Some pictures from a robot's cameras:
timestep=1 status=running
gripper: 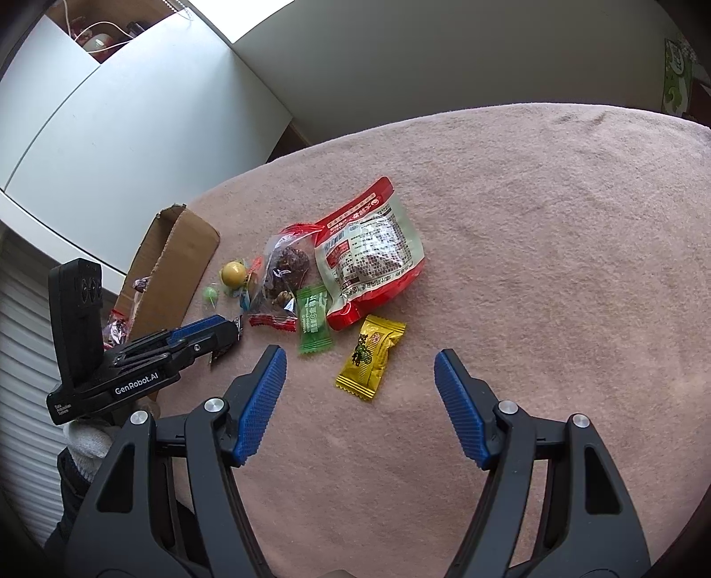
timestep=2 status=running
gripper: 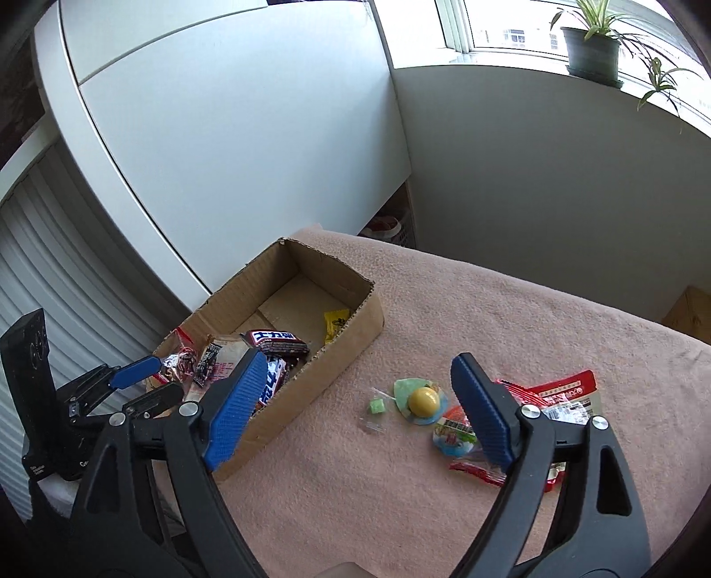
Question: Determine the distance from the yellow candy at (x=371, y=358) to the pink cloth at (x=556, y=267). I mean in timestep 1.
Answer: About 11.4 centimetres apart.

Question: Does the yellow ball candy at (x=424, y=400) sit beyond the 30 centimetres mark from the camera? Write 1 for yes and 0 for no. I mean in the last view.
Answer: 0

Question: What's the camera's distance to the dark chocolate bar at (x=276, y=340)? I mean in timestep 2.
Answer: The camera is 24.9 centimetres from the dark chocolate bar at (x=276, y=340).

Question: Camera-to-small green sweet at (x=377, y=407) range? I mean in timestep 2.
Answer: Somewhere near 22.1 centimetres.

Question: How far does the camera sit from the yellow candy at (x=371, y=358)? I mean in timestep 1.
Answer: About 14.4 centimetres from the camera.

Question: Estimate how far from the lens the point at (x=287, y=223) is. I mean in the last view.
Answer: Somewhere near 45.1 centimetres.

